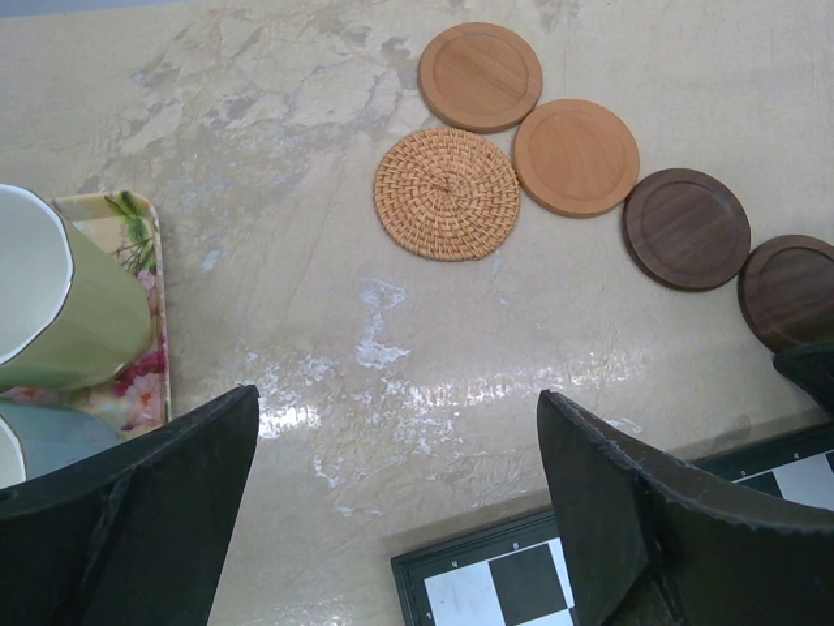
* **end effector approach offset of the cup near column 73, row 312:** 0.06 m
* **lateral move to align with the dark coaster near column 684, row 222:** Right: 0.19 m
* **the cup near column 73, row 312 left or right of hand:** Left
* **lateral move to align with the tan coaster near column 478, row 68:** Right: 0.05 m
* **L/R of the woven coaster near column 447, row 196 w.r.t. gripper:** Right
